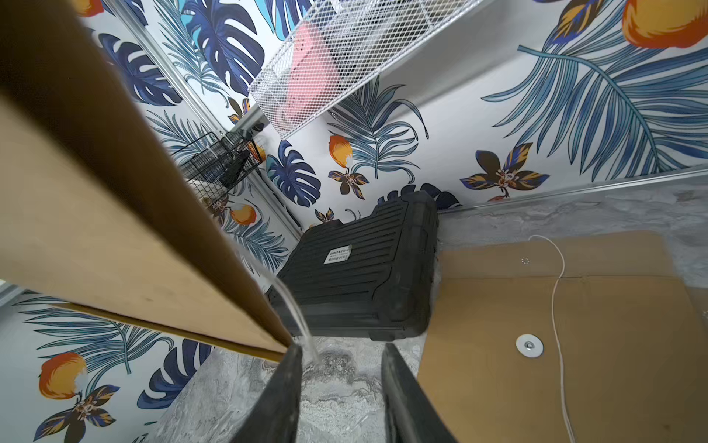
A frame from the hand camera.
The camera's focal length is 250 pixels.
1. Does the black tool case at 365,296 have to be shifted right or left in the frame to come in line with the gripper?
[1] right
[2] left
[2]
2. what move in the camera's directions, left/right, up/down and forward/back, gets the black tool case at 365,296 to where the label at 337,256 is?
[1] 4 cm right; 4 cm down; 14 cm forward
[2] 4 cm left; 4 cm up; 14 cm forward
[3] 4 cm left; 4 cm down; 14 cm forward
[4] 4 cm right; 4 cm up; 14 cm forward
[2]
